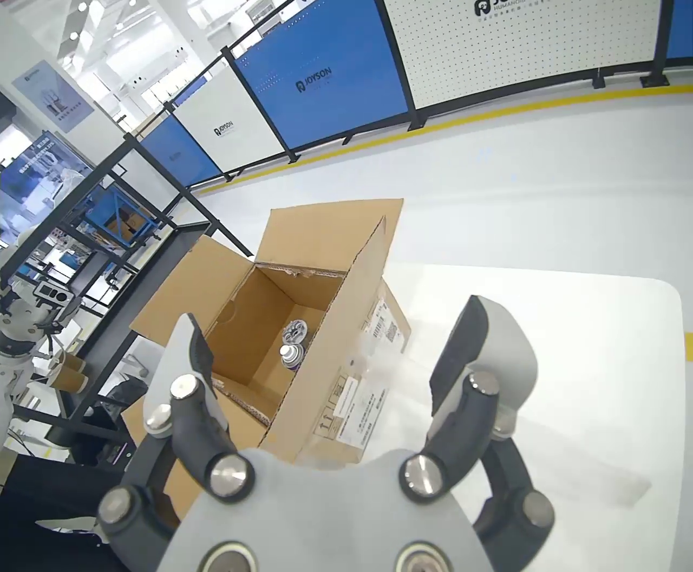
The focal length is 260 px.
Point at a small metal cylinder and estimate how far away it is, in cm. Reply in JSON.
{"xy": [292, 354], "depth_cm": 42.3}
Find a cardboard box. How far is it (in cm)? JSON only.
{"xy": [318, 265], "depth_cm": 42.1}
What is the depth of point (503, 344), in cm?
7.8
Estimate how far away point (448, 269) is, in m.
0.49
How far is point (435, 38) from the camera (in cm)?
153.2
